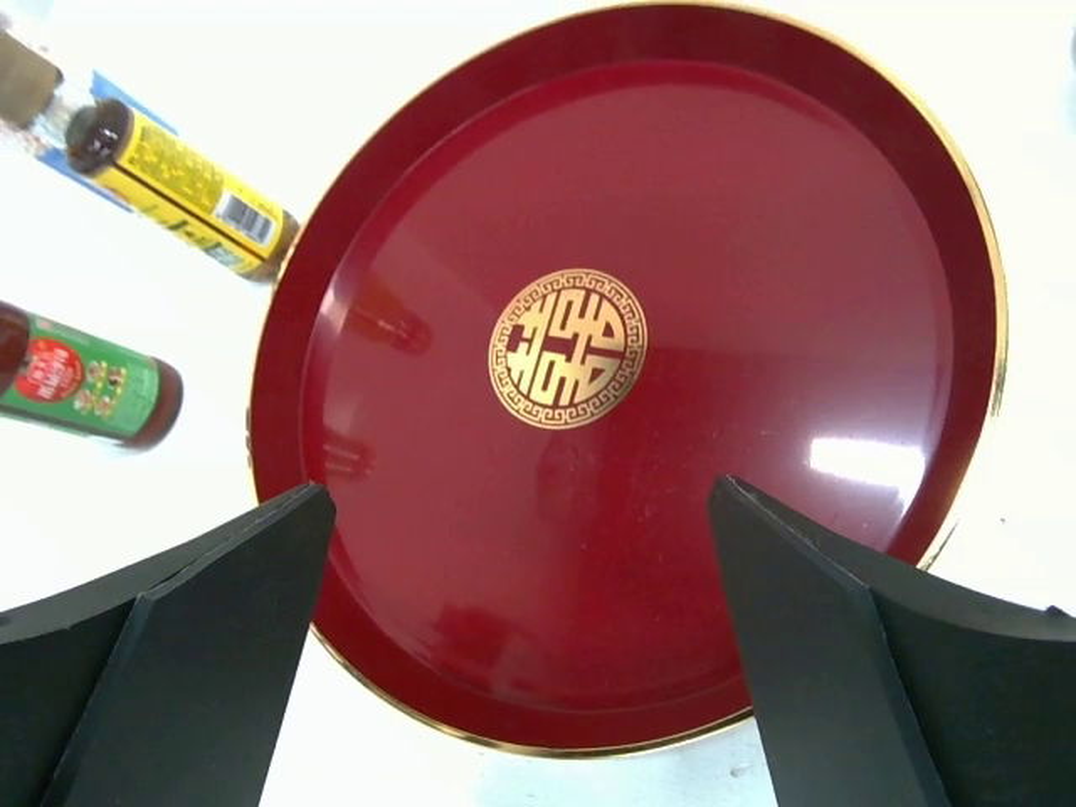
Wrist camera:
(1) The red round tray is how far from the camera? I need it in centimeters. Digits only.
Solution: 28.0
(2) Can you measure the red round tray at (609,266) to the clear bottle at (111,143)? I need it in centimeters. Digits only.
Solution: 21.5
